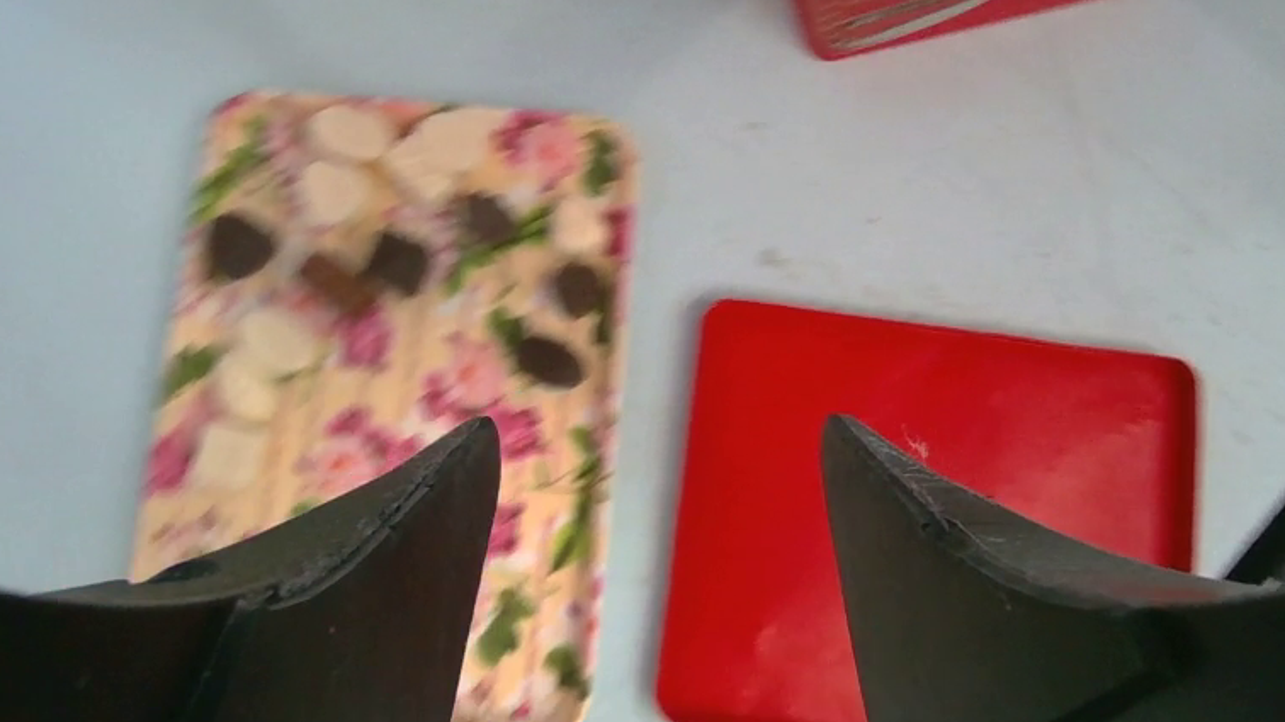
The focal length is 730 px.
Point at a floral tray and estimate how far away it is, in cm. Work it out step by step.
Position in the image: (437, 389)
Opposite edges: (158, 392), (612, 439)
Apparent size = √((612 − 158)² + (439 − 392)²) = 456 px
True size ≈ 21.8 cm
Distance from the camera = focal length × true size / apparent size = 730 × 21.8 / 456 = 34.9 cm
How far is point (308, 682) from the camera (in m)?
0.070
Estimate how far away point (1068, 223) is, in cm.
37.6
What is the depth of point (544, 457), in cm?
35.1
